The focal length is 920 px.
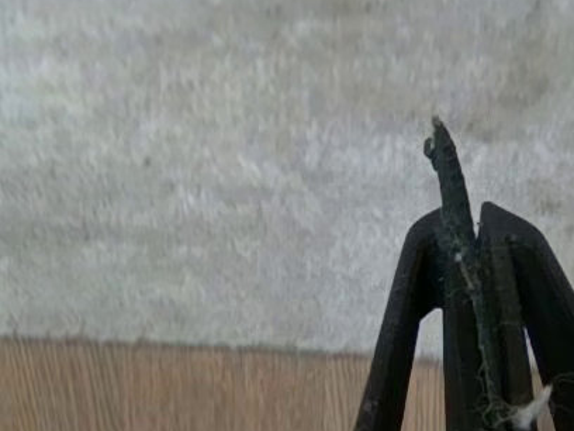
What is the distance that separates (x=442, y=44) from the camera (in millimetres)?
508

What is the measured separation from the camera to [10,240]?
56.7 cm

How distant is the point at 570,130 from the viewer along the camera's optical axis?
502 mm

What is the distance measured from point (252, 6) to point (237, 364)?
0.213m

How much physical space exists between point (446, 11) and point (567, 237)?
0.143 metres

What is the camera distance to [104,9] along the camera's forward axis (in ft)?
1.746

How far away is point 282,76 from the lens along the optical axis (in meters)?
0.524

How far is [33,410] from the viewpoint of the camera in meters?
0.596

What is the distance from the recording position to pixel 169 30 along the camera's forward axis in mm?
529

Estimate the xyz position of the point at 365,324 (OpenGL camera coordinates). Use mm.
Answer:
(48, -66, -541)

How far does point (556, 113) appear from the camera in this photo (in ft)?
1.648

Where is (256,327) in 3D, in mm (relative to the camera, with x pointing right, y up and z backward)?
(-17, -68, -555)

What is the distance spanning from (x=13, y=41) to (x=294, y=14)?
16.0 centimetres

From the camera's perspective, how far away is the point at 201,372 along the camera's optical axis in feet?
1.883

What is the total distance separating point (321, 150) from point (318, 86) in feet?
0.116

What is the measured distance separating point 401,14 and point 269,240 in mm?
149

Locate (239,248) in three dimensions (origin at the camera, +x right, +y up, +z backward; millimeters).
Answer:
(-26, -21, -547)
